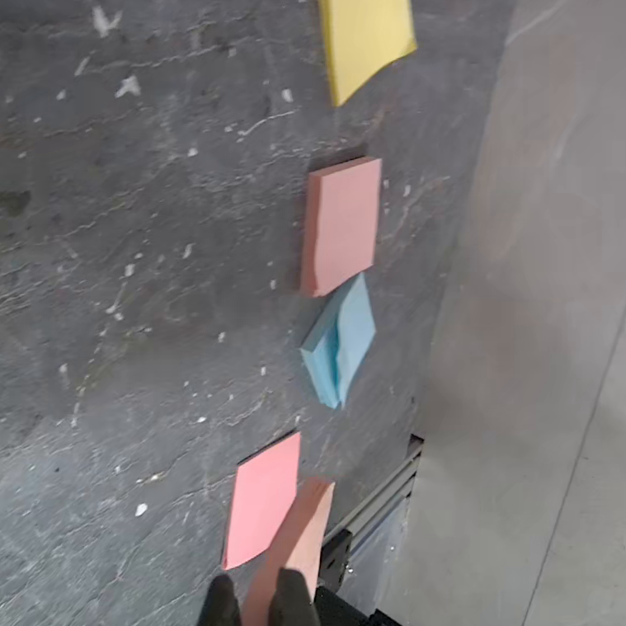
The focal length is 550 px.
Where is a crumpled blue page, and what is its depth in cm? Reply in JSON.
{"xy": [340, 341], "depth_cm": 41.0}
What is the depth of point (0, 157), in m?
0.18
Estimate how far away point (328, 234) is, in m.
0.36
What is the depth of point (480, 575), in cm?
72.7
